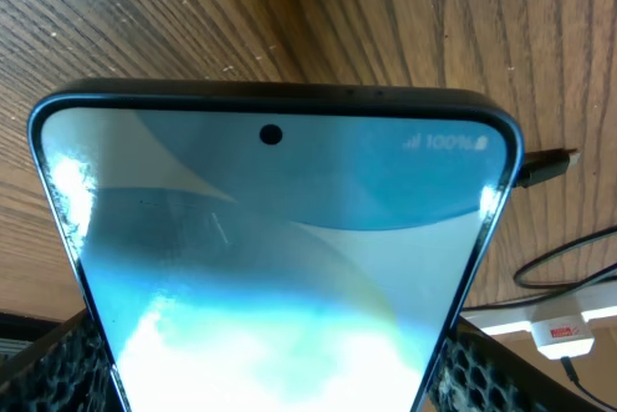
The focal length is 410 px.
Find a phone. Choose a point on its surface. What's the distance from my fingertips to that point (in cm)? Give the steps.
Where the fingertips would meet: pixel (274, 331), depth ≈ 9.5 cm
Phone: pixel (275, 208), depth ≈ 6.8 cm
Forward = object depth - fingertip depth = 6.8 - 9.5 = -2.7 cm
Right of the fingertips ≈ 0.0 cm
Down from the fingertips ≈ -3.0 cm
Straight-line distance = √(forward² + right² + down²) = √((-2.7)² + 0.0² + (-3.0)²) = 4.0 cm
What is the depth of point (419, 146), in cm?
6.1
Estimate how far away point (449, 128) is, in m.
0.06
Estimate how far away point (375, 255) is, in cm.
7.2
